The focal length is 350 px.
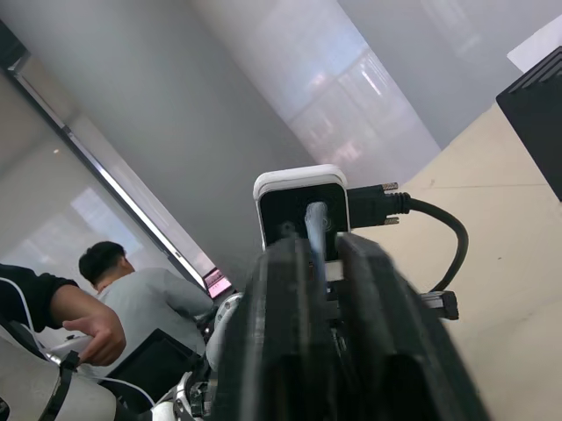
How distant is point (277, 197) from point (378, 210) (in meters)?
0.055

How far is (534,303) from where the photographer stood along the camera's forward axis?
26.9cm

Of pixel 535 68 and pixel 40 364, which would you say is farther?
pixel 40 364

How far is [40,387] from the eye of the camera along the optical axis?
0.879 ft

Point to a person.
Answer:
[133,307]

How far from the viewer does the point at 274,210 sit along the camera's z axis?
16.8 cm

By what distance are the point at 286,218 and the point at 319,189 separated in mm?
21

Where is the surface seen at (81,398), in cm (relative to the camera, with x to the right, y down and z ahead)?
(-16.2, 16.0, 28.5)

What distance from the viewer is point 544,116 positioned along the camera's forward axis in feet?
0.565

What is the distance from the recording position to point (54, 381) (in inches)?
11.07

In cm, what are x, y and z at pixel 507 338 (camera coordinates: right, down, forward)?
(17.8, 10.1, 26.1)

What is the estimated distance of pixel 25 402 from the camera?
24.9 centimetres

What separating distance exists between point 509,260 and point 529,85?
0.222m

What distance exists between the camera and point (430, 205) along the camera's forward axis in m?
0.200

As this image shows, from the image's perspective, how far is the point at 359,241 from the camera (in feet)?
0.292
